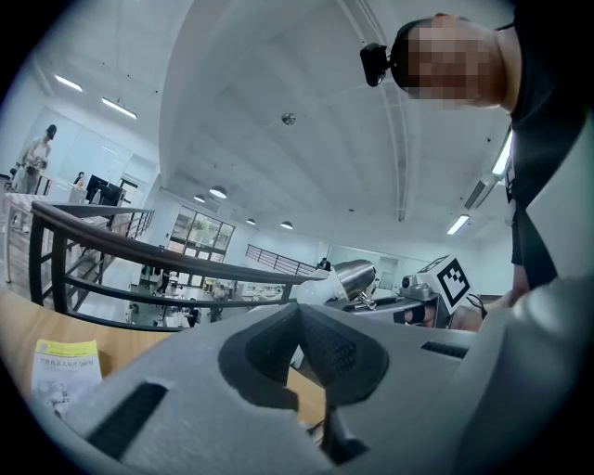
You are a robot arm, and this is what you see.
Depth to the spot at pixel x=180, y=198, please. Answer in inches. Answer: 228.2 inches.
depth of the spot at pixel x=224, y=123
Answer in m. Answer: 2.890 metres.
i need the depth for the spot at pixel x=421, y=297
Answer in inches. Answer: 5.9 inches.
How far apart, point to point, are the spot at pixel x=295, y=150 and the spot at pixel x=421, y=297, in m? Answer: 4.080 metres.
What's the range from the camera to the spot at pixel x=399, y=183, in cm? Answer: 292.9 centimetres.
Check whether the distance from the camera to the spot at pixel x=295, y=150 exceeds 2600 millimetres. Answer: Yes.
